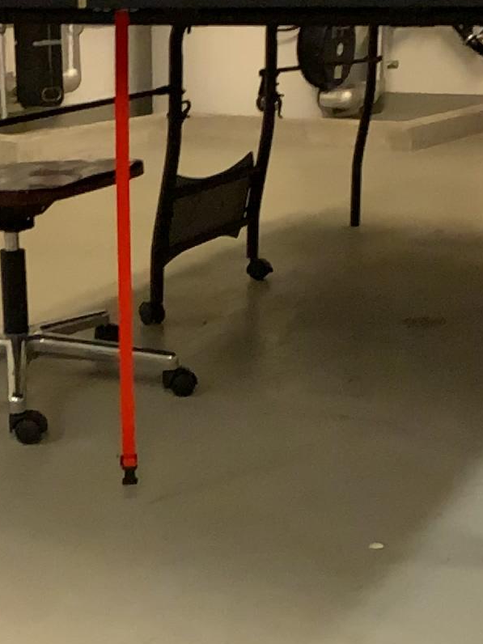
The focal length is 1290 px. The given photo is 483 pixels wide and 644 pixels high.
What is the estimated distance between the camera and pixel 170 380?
2.52 metres

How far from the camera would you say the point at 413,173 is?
4778mm

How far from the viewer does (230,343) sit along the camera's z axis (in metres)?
2.78

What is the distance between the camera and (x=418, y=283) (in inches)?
130

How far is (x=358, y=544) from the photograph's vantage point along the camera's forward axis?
1.82m

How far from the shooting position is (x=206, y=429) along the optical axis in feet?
7.41

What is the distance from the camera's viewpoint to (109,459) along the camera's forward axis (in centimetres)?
209

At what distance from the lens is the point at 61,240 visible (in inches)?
125

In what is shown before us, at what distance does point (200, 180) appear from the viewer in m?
3.13
